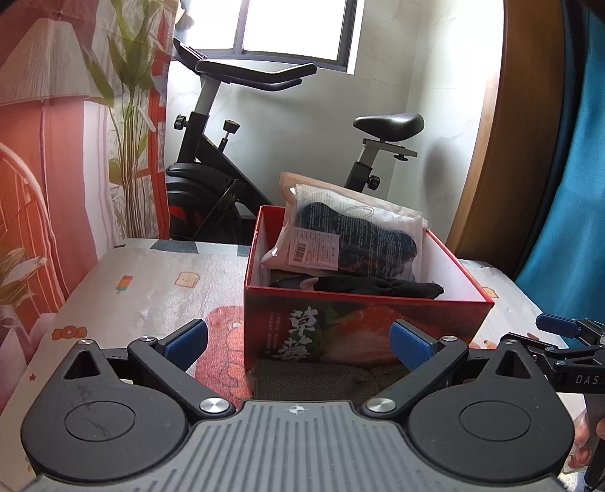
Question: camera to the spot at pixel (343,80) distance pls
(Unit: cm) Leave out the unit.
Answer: 100.9

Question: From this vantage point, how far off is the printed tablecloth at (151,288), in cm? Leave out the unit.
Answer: 42.2

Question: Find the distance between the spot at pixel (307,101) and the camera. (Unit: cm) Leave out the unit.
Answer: 104.6

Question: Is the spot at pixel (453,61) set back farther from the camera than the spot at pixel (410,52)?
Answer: No

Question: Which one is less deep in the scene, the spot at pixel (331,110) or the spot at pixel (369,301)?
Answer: spot at pixel (369,301)

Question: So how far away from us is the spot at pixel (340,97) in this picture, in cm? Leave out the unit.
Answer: 104.4

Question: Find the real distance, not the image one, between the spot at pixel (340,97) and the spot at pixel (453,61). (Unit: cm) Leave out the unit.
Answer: 50.2

